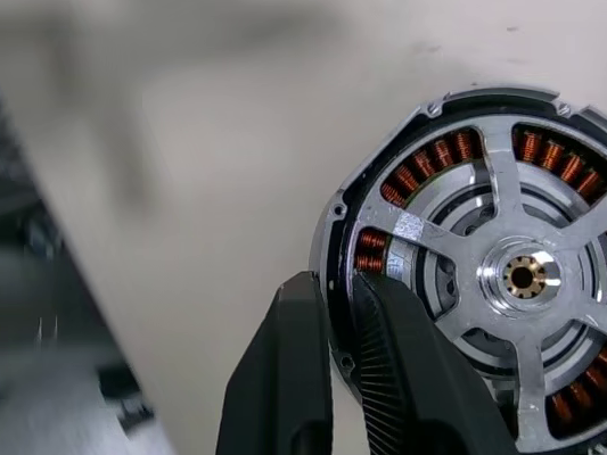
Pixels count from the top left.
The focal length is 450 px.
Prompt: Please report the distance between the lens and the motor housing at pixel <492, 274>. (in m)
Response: 0.095

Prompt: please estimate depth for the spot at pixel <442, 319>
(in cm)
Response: 9.6

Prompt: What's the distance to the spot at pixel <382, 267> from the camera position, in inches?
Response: 4.0

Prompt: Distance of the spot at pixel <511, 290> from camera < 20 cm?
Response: yes

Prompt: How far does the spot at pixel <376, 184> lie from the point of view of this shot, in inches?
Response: 4.0

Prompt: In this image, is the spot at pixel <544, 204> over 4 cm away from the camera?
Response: yes

